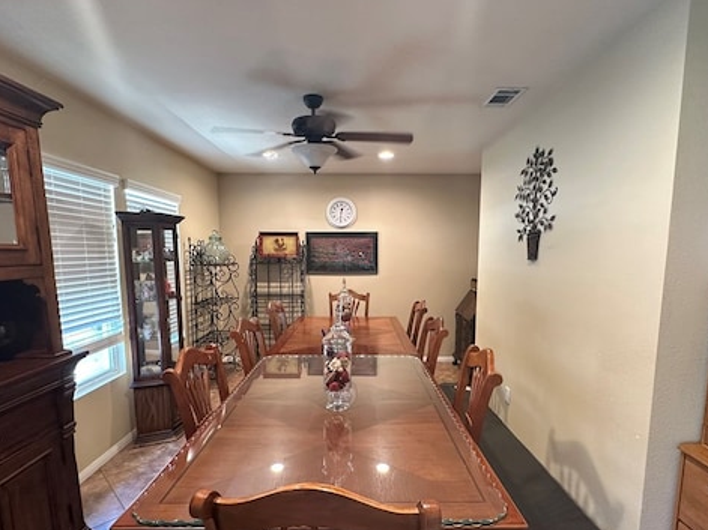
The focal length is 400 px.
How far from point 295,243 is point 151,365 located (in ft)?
7.99

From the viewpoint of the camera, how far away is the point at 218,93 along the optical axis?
8.23ft

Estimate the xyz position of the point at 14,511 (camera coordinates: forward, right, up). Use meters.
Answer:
(1.50, -1.34, -0.98)

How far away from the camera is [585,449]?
198 centimetres

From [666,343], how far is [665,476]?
57 centimetres

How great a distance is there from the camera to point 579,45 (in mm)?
1961

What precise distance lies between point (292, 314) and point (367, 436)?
13.1ft

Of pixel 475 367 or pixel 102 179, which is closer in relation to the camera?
pixel 475 367

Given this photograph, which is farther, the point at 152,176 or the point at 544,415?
the point at 152,176

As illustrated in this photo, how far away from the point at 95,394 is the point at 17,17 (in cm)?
213

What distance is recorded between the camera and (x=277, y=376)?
6.73ft

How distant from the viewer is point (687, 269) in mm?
1531

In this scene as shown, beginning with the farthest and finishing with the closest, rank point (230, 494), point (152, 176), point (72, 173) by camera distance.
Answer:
point (152, 176) → point (72, 173) → point (230, 494)

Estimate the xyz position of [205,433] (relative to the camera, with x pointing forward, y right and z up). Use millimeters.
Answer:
(1388, -537, -614)

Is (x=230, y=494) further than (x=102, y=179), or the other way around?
(x=102, y=179)

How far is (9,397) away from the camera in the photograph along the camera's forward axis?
149 cm

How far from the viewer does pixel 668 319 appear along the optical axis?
5.05 ft

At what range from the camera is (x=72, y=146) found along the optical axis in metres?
2.56

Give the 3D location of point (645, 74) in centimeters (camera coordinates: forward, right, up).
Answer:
(172, 122, 79)

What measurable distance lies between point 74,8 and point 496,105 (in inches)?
90.7

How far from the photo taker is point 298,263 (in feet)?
17.0

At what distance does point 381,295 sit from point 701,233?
3858 millimetres

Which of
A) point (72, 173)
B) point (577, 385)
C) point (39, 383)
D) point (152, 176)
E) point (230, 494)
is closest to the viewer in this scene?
point (230, 494)
